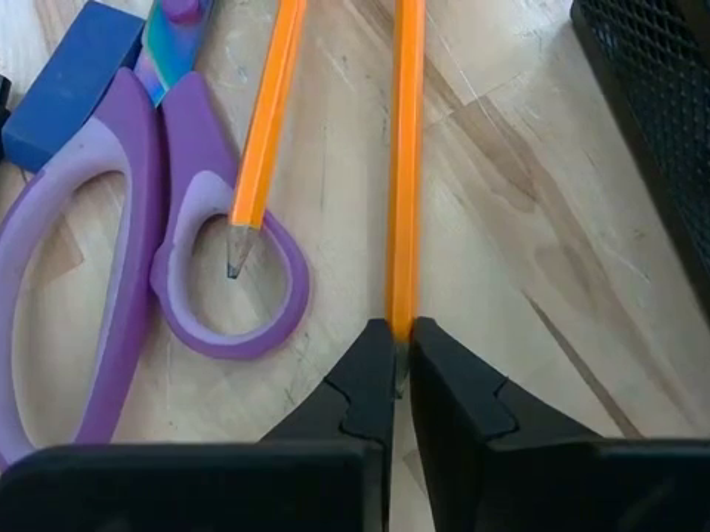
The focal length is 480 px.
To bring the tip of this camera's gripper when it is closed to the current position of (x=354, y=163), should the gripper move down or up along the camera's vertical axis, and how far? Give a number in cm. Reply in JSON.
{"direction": "up", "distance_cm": 4.3}

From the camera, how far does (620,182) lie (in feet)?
0.36

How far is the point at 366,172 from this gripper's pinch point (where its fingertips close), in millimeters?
42

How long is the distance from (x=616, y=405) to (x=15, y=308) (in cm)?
13.4

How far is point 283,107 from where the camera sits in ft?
0.36

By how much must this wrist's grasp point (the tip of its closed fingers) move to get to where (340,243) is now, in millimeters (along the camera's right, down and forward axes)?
(-16, -24, 1)

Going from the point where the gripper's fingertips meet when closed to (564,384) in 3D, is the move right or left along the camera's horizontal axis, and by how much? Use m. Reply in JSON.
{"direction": "right", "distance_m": 0.032}

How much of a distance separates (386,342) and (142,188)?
0.06 metres

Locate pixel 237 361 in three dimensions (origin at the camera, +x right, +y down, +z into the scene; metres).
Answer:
(-0.026, 0.021, 0.105)

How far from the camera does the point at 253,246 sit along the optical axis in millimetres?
109

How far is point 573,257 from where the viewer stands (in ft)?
0.35

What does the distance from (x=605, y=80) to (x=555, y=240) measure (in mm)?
42

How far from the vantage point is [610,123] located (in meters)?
0.11

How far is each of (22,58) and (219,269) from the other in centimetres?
7.8

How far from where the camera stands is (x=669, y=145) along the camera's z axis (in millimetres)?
102

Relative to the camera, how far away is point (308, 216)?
111 millimetres

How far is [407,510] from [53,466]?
0.258 feet

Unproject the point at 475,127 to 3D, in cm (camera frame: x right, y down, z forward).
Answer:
(2.9, -3.3, 11.4)

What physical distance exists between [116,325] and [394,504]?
0.226 ft

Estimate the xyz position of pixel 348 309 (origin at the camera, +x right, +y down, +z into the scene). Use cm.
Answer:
(-0.1, 1.0, 10.6)

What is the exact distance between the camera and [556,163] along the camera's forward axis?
0.365 ft

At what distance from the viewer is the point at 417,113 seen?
11.1 cm
